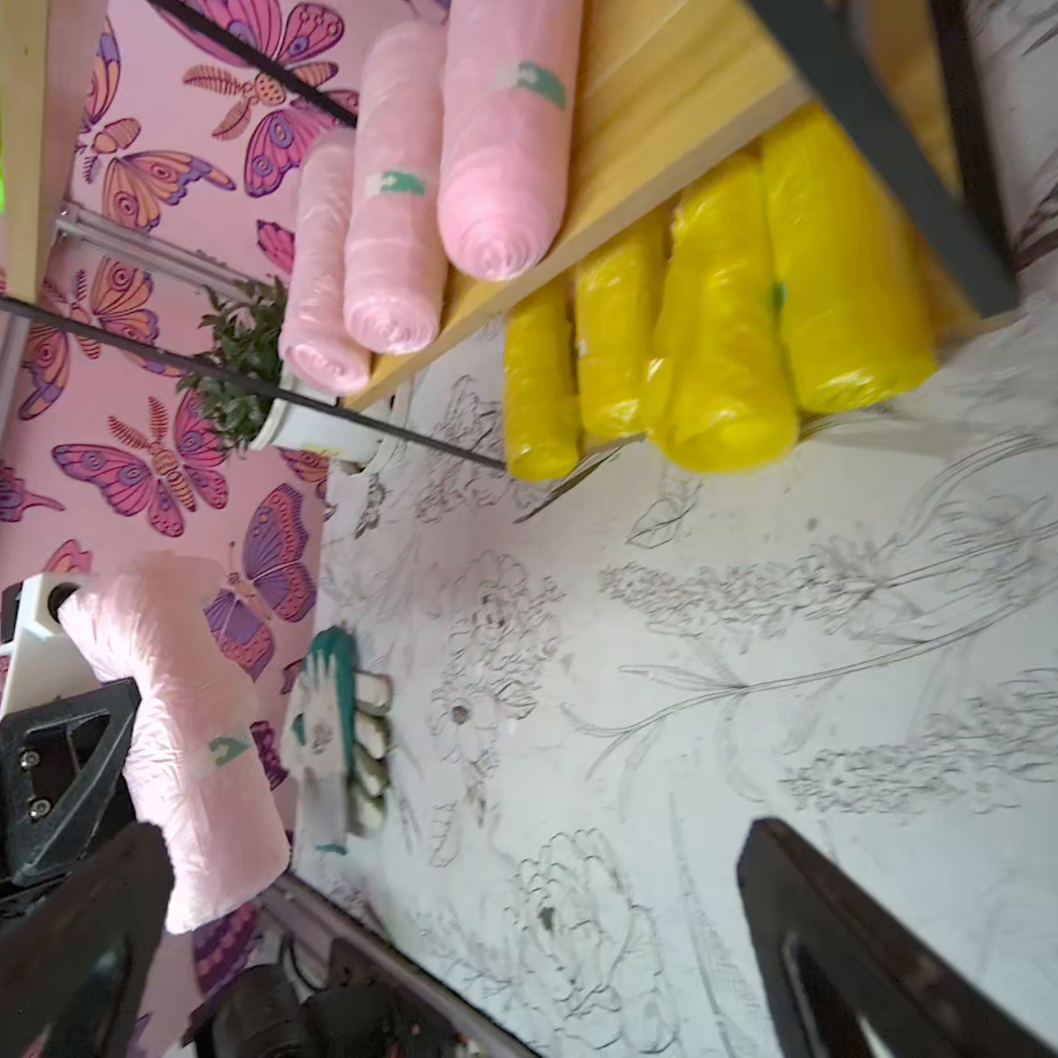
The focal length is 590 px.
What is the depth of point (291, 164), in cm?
68.6
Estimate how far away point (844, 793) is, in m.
0.268
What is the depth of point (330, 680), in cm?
65.0
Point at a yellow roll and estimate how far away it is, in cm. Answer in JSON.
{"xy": [857, 328], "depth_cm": 25.0}
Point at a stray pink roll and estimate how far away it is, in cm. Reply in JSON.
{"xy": [322, 354], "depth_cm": 32.4}
